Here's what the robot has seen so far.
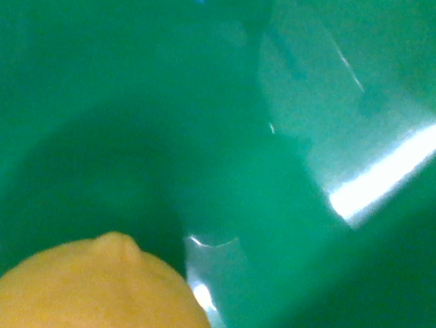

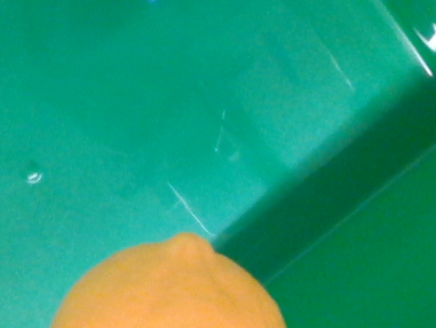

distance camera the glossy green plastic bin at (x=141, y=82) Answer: roughly 0.312 m
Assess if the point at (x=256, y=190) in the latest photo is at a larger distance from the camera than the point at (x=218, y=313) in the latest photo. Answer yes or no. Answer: yes
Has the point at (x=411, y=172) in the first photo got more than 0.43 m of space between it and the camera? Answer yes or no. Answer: no
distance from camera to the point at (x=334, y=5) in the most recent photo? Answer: roughly 0.320 m
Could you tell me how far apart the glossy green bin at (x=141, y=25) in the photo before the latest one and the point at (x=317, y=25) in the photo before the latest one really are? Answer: roughly 0.041 m
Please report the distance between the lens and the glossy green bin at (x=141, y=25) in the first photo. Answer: roughly 0.156 m
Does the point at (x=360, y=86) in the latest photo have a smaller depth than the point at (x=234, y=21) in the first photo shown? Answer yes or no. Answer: no
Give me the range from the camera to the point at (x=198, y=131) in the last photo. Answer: roughly 0.323 m
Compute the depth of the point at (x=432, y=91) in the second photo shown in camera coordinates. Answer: roughly 0.337 m
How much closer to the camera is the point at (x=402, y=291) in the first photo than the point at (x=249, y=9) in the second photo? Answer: 0.130 m
